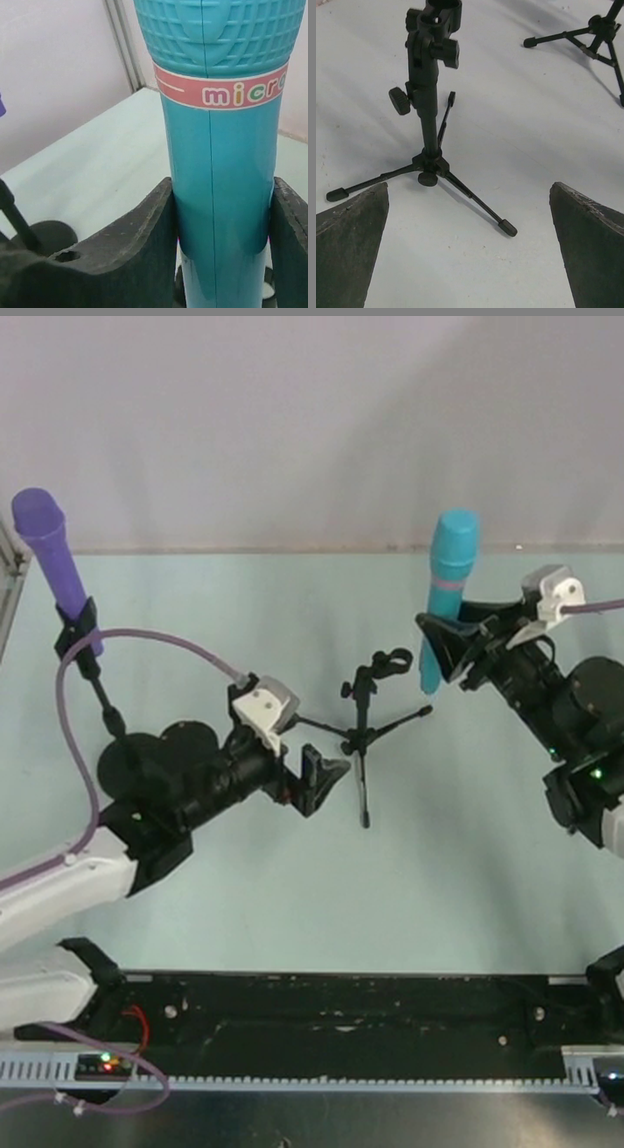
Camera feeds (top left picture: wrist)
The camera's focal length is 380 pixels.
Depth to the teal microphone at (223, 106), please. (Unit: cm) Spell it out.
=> Nine centimetres.
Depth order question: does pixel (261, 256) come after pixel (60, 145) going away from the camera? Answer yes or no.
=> No.
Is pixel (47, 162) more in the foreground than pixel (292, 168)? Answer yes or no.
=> No.
